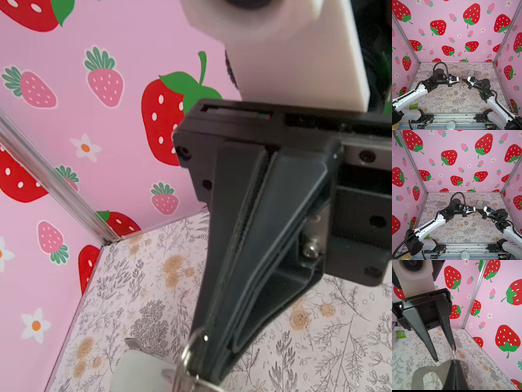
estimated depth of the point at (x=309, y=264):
5.3 inches.
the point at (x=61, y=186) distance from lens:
30.9 inches.
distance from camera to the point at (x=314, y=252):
5.2 inches.
